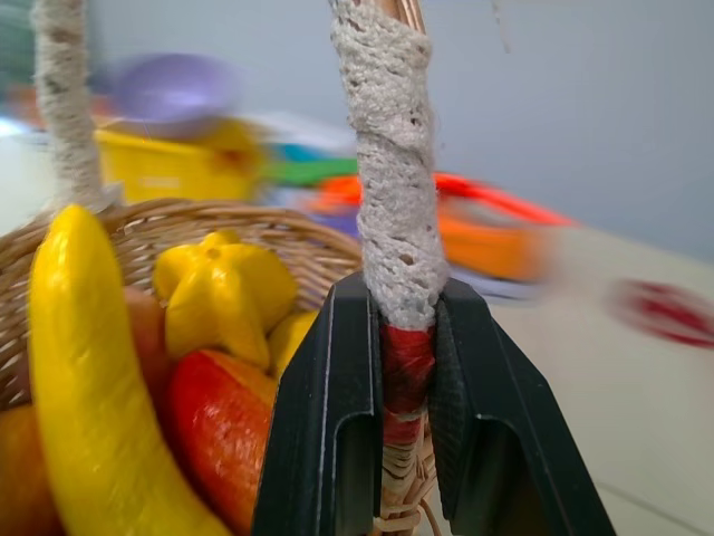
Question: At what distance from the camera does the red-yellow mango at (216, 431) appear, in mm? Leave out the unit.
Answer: 152

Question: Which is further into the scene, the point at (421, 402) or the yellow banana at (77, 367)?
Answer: yellow banana at (77, 367)

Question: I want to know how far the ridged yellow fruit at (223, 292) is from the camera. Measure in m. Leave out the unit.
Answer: 0.194

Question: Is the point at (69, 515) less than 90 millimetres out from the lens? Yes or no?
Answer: No

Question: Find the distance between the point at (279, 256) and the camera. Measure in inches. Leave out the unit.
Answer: 9.6

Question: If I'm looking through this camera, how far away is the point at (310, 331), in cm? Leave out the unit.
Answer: 7.0

